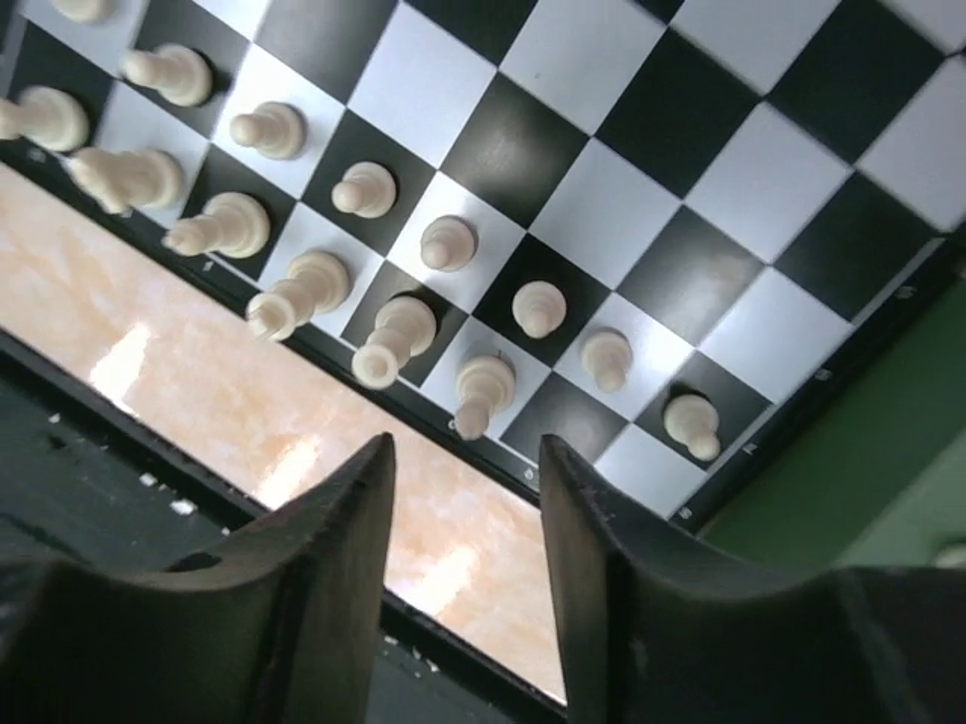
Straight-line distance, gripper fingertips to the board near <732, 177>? 4 inches.
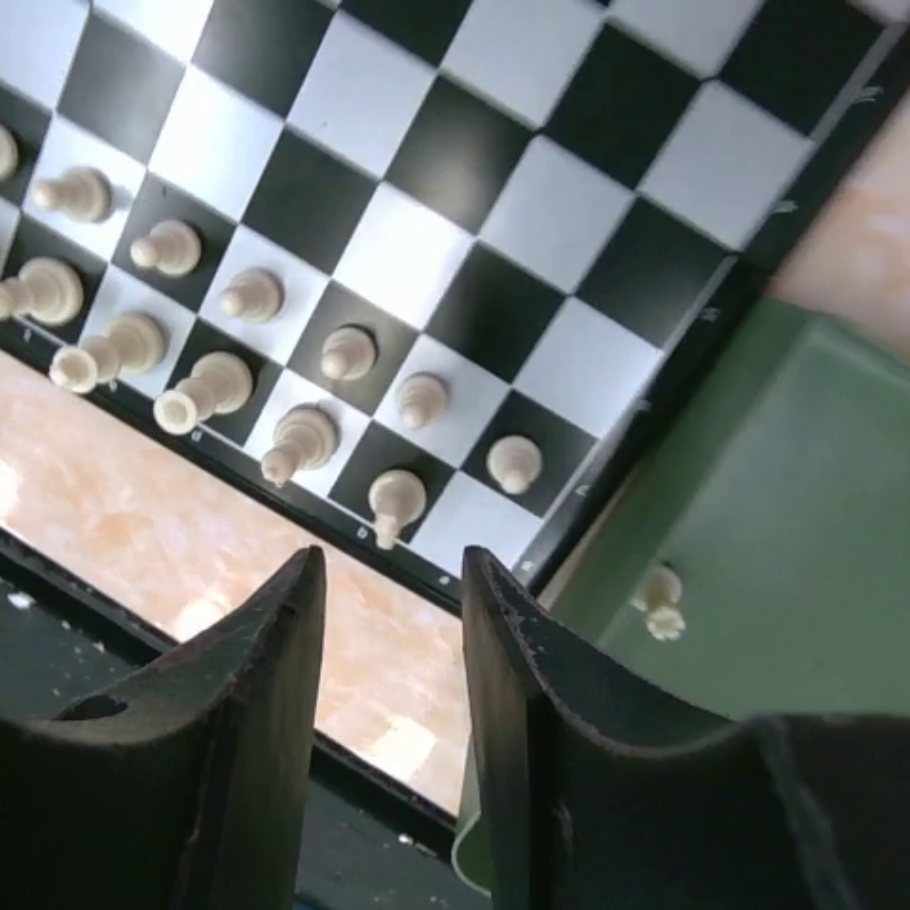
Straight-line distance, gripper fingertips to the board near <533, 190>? 5 inches.
